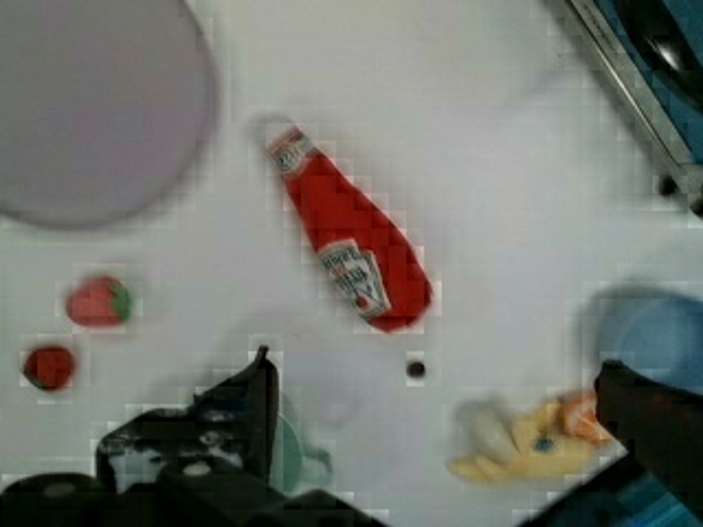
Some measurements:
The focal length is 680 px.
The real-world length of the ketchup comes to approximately 17.1 cm.
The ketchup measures 5.4 cm across.
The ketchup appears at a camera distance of 50.0 cm.
